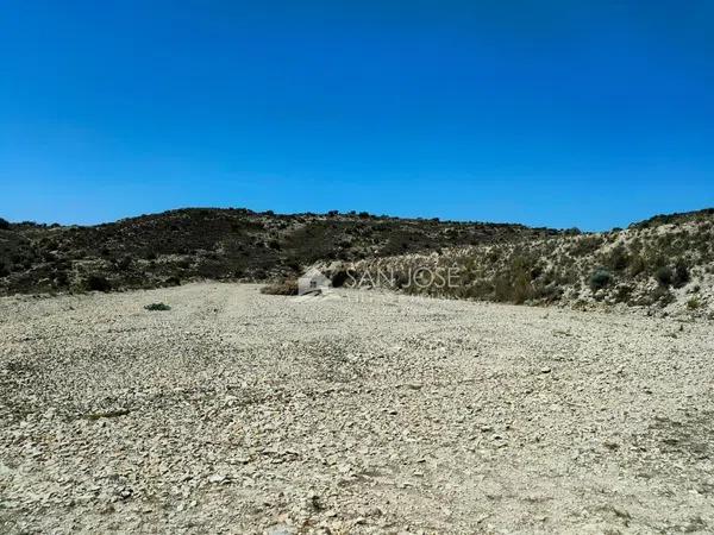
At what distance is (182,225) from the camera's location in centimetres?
7288

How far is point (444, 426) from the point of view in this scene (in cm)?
927

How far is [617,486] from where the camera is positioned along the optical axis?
6.96 metres

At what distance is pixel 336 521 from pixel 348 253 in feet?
202

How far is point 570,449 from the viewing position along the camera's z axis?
8164mm

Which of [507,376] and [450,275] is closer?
[507,376]

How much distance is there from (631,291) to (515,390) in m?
16.6

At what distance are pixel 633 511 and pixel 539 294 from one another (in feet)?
78.8

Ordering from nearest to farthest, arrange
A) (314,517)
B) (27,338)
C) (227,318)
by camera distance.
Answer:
(314,517), (27,338), (227,318)

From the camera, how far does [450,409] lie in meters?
10.2

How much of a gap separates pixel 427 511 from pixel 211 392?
6.20 meters

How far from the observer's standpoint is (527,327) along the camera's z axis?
19844 mm

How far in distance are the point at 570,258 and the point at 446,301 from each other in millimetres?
7094

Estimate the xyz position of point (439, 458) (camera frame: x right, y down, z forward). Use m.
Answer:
(1.14, 2.63, 7.94)

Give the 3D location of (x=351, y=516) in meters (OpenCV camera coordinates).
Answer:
(-0.06, 2.71, 6.28)

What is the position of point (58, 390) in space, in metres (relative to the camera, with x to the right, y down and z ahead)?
(-5.98, 2.47, 11.57)

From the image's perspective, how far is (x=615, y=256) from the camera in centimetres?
2911

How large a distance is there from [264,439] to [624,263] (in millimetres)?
24472

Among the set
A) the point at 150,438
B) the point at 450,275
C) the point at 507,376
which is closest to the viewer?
the point at 150,438

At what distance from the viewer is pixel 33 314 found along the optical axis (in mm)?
25281

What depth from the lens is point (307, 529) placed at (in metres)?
5.98

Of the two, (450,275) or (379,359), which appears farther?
(450,275)

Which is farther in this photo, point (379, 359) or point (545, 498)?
point (379, 359)
